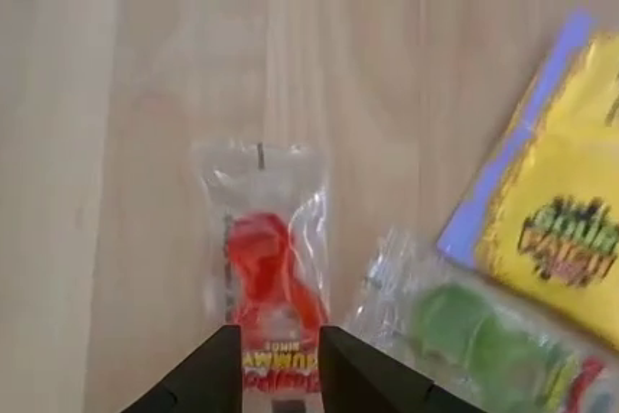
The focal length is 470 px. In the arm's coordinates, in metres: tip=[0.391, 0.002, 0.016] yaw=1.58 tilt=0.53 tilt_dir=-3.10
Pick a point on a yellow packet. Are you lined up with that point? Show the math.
Yellow packet: at (596, 231)
Where the gripper would land: (286, 346)
Gap right in the picture: about 0.082 m
Gap up in the picture: about 0.029 m
Picture right, in the arm's axes = (cos(yaw), sin(yaw)) = (cos(1.58), sin(1.58)) = (-0.009, 1.000)
Picture up, in the arm's axes = (-sin(yaw), cos(yaw)) = (-1.000, -0.009)
Move = gap right * picture right + gap up * picture up = 0.082 * (-0.009, 1.000) + 0.029 * (-1.000, -0.009) = (-0.030, 0.082) m
Goal = tip + move = (0.391, 0.002) + (-0.030, 0.082) = (0.361, 0.084) m
Length of the move = sqrt((-0.030)^2 + 0.082^2) = 0.087 m
Lined up (within 0.02 m)? 0.087 >= 0.02, so no
